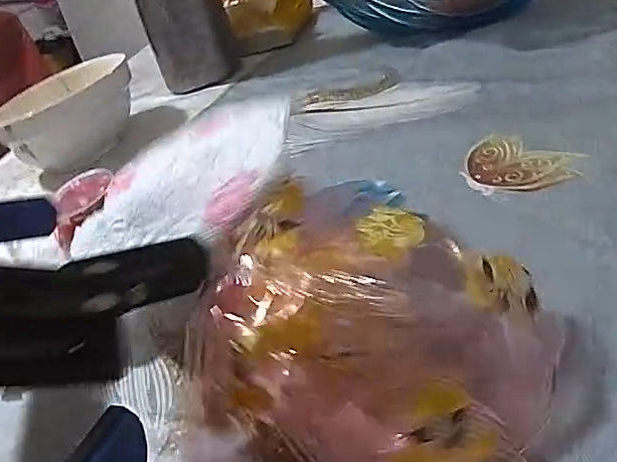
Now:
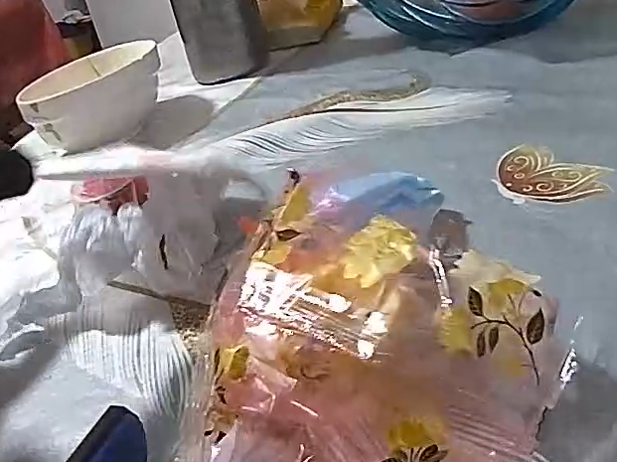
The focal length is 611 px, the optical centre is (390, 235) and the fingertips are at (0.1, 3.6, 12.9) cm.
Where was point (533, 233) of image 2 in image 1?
[503, 225]
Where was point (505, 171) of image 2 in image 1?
[474, 163]
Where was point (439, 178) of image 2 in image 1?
[408, 175]
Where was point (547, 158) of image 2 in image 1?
[517, 148]
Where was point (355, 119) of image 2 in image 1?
[326, 120]
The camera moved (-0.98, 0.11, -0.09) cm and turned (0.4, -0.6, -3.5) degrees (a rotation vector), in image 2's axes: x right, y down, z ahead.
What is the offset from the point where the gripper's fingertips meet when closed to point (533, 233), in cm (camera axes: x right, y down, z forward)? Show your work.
Match in image 1: (503, 225)
Lens distortion: small
Without the rotation = (503, 225) rotated by (-0.4, 0.6, 3.5) degrees = (510, 236)
Shift in x = 510 − 533 = -23 px
Pixels from centre = 510 − 390 = 120 px
Depth = (focal length × move right − pixels from centre × move ahead) / shift = (611 × (-0.98) − 120 × (-0.09)) / (-23) = (-598.78 − (-10.8)) / (-23) = -587.98 / (-23) = 25.6 cm
Right of the camera = (x − centre x) × depth / focal length = (533 − 390) × 25.6 / 611 = 6.0 cm
Down from the camera = (y − centre y) × depth / focal length = (233 − 235) × 25.6 / 611 = -0.1 cm
Offset = (right, down, depth) − fingertips = (6.0, -0.1, 25.6) − (0.1, 3.6, 12.9) = (5.9, -3.7, 12.7) cm
Would the fingertips close on that exact spot? no
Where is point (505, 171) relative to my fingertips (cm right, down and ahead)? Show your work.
Match in image 1: (474, 163)
Lens distortion: small
Without the rotation = (474, 163) rotated by (-0.4, 0.6, 3.5) degrees = (485, 173)
Shift in x = 485 − 505 = -20 px
Pixels from centre = 485 − 390 = 95 px
Depth = (focal length × move right − pixels from centre × move ahead) / shift = (611 × (-0.98) − 95 × (-0.09)) / (-20) = (-598.78 − (-8.55)) / (-20) = -590.23 / (-20) = 29.5 cm
Right of the camera = (x − centre x) × depth / focal length = (505 − 390) × 29.5 / 611 = 5.6 cm
Down from the camera = (y − centre y) × depth / focal length = (171 − 235) × 29.5 / 611 = -3.1 cm
Offset = (right, down, depth) − fingertips = (5.6, -3.1, 29.5) − (0.1, 3.6, 12.9) = (5.5, -6.7, 16.6) cm
Would the fingertips close on that exact spot? no
